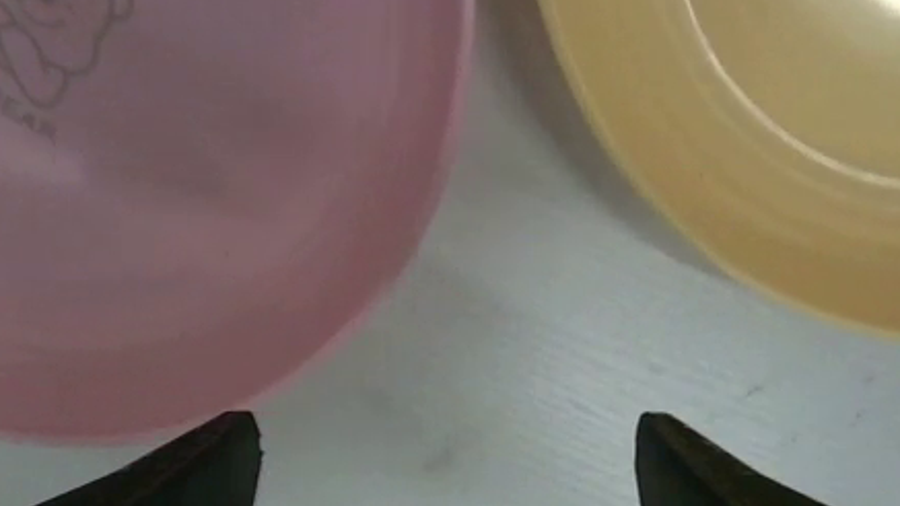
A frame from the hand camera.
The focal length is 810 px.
Which direction, left or right, would a camera pan that heads toward the pink plate at (147,73)?
Left.

If the yellow plate at (851,52) were nudged away from the picture's centre line, which way would it travel, left or right?
Right.

